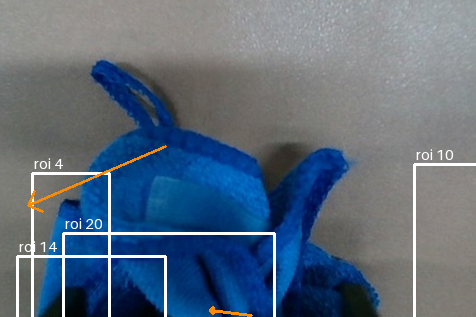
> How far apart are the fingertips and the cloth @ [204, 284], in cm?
5.2
